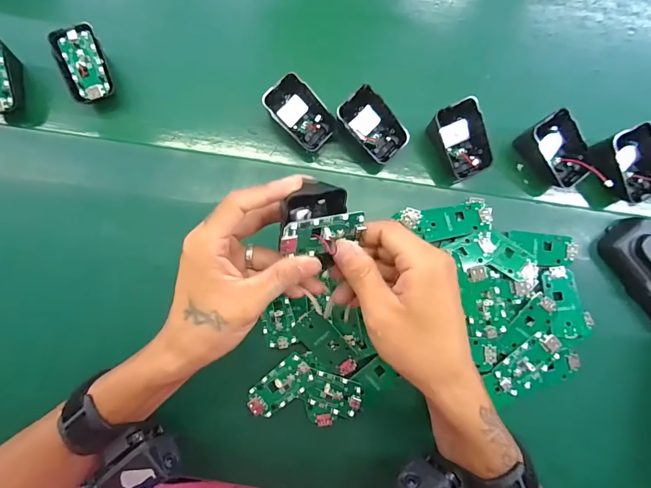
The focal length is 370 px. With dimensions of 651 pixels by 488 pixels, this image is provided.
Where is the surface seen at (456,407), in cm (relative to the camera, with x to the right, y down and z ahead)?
(8.1, 10.3, 24.5)

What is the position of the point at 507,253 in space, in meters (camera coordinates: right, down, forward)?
(0.166, 0.008, 0.358)

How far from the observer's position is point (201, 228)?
0.229 meters

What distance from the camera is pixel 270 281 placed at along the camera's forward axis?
0.245 metres

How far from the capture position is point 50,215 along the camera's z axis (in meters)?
0.664

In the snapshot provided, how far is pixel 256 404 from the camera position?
0.334 m

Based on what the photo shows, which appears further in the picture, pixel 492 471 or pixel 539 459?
pixel 539 459

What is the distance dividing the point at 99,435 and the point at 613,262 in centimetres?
45.7

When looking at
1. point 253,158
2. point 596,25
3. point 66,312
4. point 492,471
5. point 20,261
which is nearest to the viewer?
point 492,471

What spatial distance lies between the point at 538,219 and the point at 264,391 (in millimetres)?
319

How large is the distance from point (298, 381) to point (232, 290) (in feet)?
0.457

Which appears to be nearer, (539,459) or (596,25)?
(539,459)

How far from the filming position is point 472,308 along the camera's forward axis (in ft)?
1.146

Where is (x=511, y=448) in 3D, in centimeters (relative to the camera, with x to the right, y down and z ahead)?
(12.2, 13.6, 26.3)

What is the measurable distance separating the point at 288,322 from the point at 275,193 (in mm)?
149

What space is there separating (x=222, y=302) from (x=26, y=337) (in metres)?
0.705

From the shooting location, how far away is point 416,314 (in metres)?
0.239

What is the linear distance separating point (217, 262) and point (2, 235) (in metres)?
0.625

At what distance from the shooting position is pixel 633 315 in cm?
37.3

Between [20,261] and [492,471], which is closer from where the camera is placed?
[492,471]

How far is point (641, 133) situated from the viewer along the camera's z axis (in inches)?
14.86

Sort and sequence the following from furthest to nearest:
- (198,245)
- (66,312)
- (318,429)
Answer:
1. (66,312)
2. (318,429)
3. (198,245)

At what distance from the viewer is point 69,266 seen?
2.389 feet
